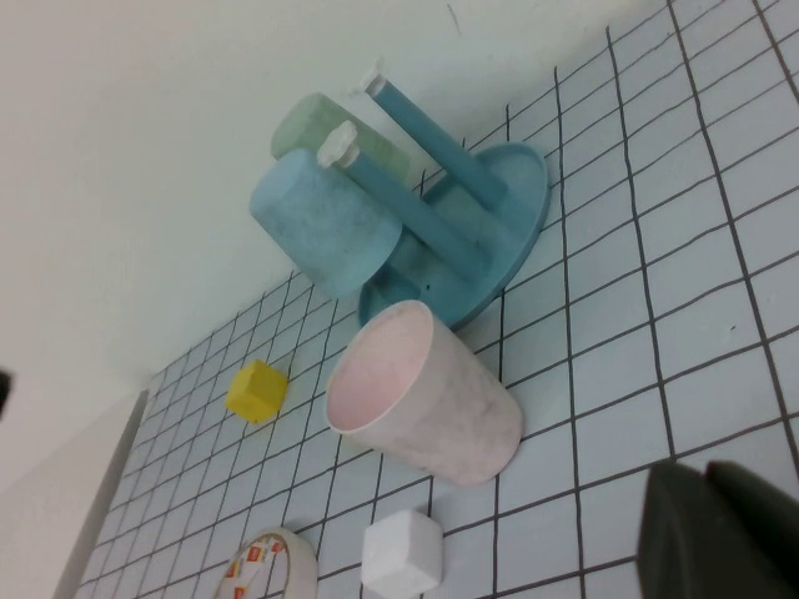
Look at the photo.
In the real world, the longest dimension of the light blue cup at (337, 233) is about 99 mm.
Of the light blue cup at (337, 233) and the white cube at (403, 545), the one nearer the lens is the white cube.
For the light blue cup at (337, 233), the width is 69 mm.
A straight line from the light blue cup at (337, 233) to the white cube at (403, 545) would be 213 mm long.
